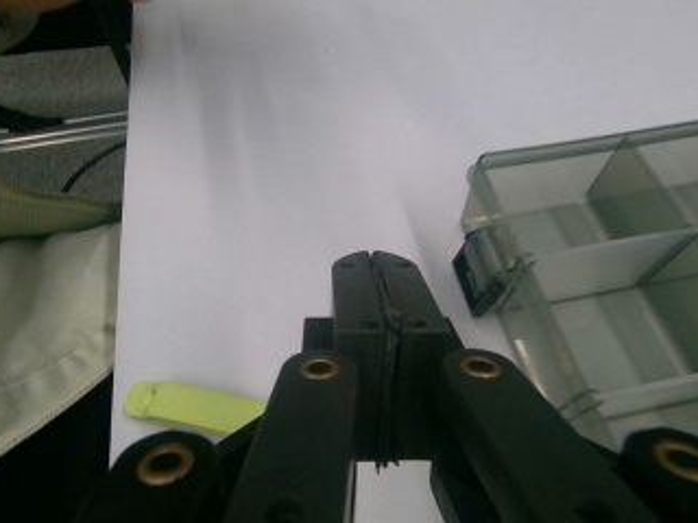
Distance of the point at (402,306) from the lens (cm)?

8.3

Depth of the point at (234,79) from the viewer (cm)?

27.4

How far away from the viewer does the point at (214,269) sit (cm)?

20.8

